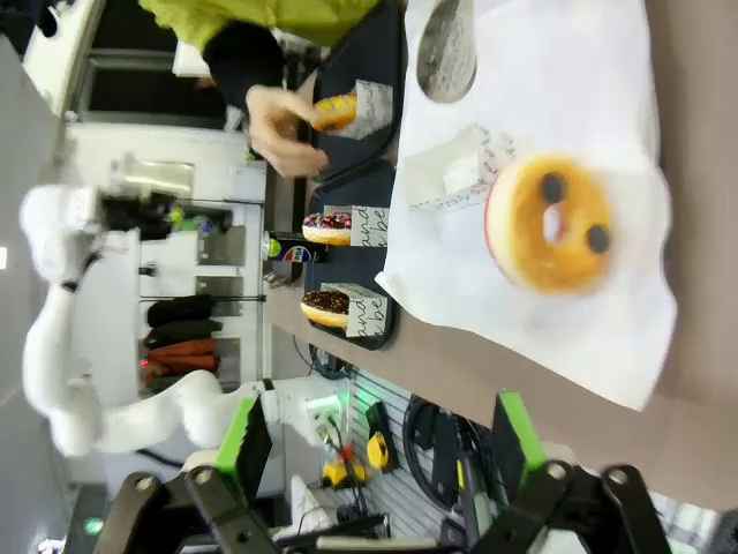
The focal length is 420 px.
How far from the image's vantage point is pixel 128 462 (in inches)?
123.22

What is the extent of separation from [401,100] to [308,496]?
3.445 ft

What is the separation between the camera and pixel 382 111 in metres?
0.528

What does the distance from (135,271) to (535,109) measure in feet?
11.985

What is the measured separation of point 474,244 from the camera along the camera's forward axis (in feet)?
1.262

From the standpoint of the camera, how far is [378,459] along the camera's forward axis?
0.816 metres

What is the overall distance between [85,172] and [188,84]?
47.94 inches

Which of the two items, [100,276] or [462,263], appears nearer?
[462,263]

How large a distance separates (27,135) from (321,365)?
2831 millimetres

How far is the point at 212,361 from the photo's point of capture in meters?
3.444

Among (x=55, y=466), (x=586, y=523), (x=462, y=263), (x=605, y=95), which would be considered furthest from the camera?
(x=55, y=466)

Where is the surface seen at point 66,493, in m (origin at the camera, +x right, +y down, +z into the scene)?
(-2.769, 1.897, 2.738)

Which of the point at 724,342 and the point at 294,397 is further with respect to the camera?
the point at 294,397

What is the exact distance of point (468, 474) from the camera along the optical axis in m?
0.555

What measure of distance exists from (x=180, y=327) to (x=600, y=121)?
360.9 centimetres

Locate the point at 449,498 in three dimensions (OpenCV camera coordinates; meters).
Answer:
(0.135, 0.361, 0.638)

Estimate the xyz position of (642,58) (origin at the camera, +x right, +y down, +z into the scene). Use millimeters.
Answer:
(187, -155, 212)

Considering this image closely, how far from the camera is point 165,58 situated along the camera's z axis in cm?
312.8

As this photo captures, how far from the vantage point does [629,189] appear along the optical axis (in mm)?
236

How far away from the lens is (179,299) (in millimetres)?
3373

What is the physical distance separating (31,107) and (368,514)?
3.257 m

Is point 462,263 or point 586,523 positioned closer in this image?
point 586,523

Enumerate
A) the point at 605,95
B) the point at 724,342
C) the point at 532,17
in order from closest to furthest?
the point at 724,342
the point at 605,95
the point at 532,17
